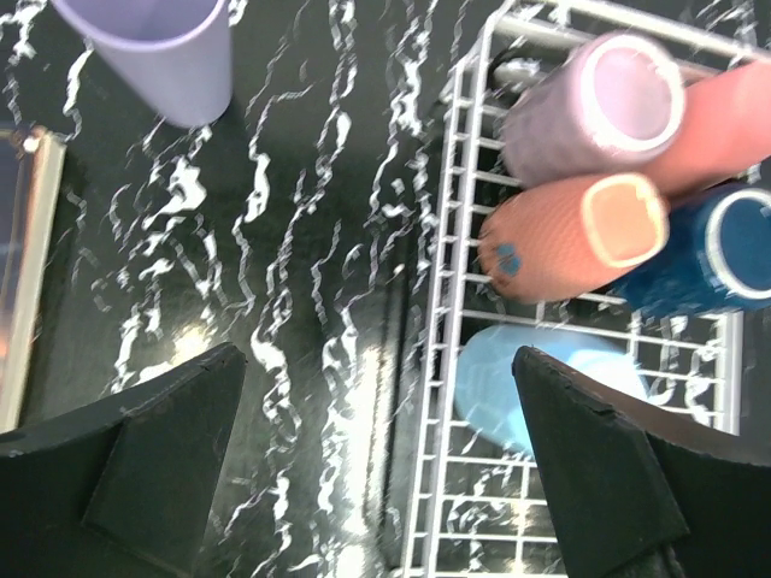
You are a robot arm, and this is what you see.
(1) If something were placed exactly halfway between the dark blue cup at 713,265 and the lavender cup at 166,47, would it appear to the left of the dark blue cup at 713,265? Return JSON.
Solution: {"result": "yes"}
(2) Would the NumPy slice img[:, img.shape[1] // 2:] include the dark blue cup at 713,265? Return JSON.
Solution: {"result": "yes"}
(3) Splitting the image down the middle, would the left piece hold more or less of the lavender cup at 166,47 than the right piece? Return JSON.
Solution: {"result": "more"}
